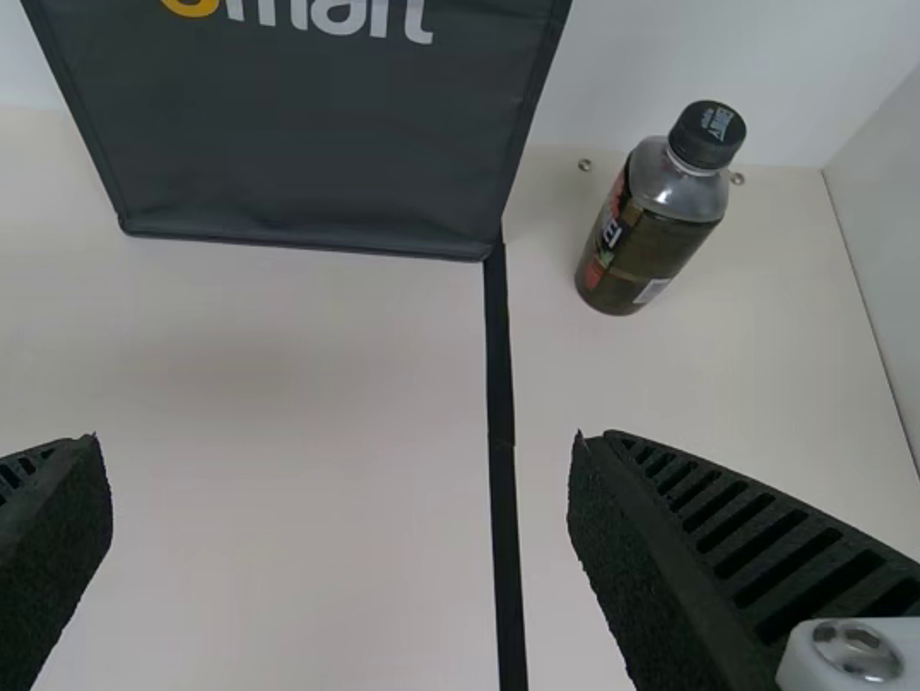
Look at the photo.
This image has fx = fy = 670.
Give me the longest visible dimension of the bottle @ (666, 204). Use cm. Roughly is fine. Probably 16cm.
